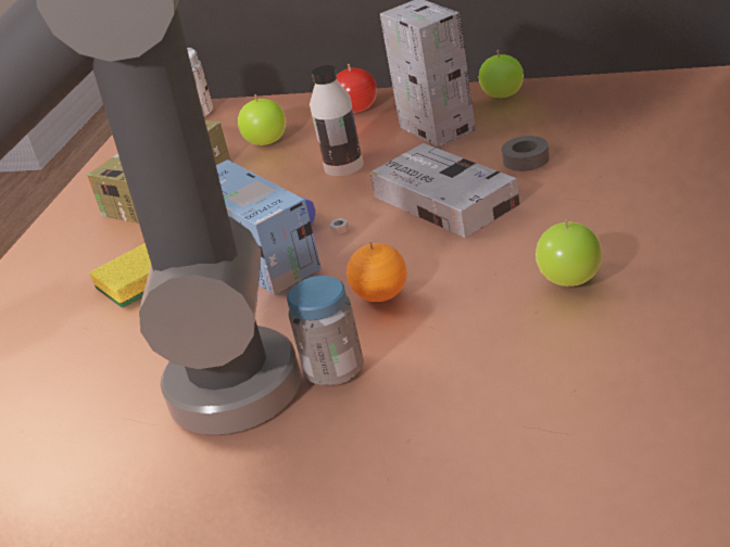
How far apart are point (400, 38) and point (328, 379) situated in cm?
54.5

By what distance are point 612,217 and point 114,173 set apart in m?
0.63

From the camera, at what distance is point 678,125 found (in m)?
1.38

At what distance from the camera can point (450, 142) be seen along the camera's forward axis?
57.27 inches

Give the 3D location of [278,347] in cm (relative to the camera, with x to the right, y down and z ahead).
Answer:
(-8.5, 7.3, 107.5)

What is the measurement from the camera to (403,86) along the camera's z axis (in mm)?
1459

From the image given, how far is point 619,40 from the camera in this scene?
5.614 feet

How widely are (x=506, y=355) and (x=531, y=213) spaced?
265 mm

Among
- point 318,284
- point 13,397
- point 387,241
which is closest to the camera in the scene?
point 318,284

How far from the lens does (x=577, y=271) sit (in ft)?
3.61

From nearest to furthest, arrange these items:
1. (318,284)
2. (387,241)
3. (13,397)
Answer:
(318,284)
(13,397)
(387,241)

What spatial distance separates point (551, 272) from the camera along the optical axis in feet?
3.64

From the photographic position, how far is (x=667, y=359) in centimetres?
100.9

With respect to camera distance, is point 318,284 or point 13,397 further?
point 13,397

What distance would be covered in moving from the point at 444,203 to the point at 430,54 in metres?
0.24

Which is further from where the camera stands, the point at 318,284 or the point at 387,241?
the point at 387,241

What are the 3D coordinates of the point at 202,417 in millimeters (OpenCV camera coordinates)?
(-151, 134, 1021)

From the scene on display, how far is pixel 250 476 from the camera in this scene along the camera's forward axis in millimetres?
979

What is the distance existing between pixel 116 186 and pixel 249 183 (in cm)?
23.7

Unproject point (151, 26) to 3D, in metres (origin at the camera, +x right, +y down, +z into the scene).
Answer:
(-0.160, -0.186, 0.825)

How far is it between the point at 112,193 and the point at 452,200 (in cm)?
45.5

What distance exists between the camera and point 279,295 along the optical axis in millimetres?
1218
